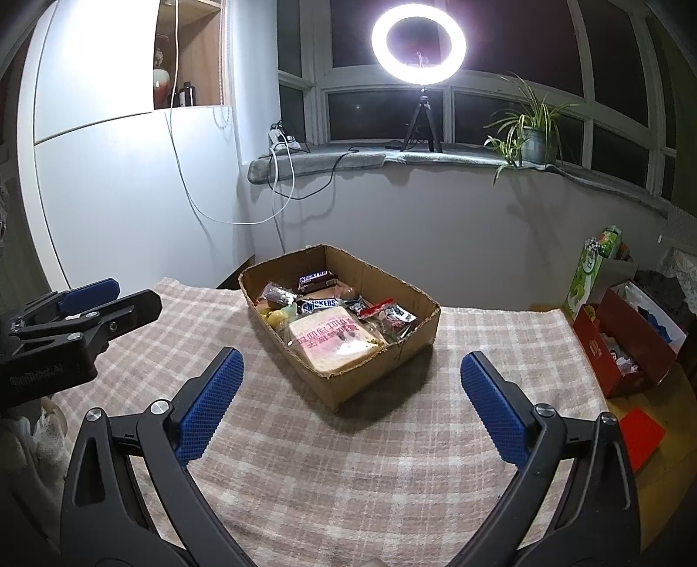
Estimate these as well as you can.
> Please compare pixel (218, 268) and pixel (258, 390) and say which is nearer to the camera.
pixel (258, 390)
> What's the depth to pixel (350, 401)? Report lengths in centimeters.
~26.4cm
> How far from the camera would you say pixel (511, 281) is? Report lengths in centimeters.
~73.0cm
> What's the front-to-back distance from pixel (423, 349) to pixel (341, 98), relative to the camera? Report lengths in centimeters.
~93.7cm
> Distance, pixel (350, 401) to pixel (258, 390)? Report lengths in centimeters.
~10.6cm
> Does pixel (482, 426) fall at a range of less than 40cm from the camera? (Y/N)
Y
